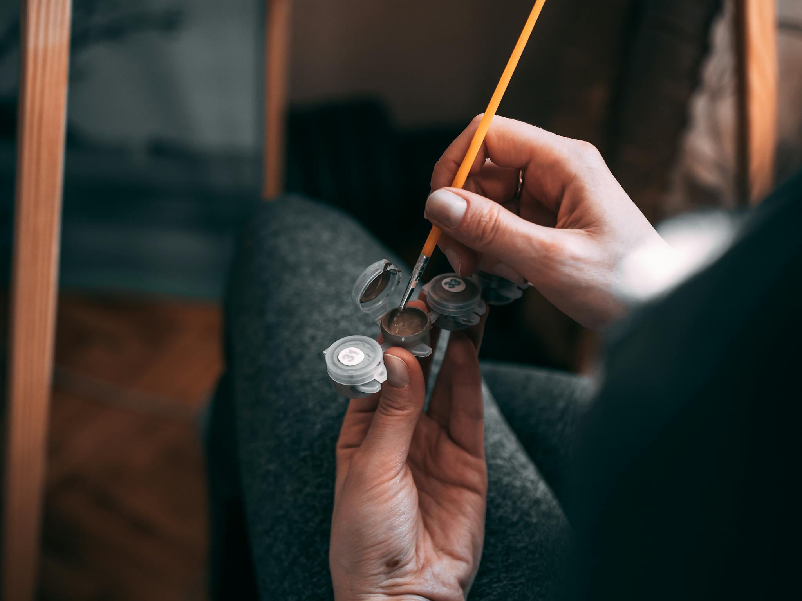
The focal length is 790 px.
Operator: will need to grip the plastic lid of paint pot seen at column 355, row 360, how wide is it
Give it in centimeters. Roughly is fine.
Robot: Close to 3cm.
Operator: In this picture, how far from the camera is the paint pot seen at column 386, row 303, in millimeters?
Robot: The depth is 403mm.
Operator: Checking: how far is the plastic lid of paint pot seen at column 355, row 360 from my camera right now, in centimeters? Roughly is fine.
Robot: Looks like 37cm.
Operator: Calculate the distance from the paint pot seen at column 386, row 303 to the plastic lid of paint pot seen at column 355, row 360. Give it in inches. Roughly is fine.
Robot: Around 2in.
